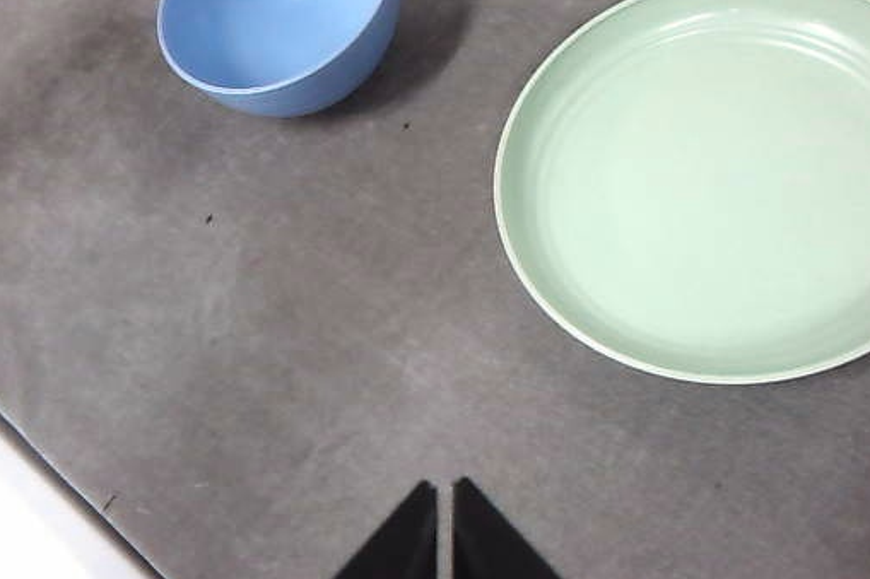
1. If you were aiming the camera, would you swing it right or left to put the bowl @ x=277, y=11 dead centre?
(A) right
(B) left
(B)
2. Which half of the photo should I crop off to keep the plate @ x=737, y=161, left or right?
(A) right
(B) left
(B)
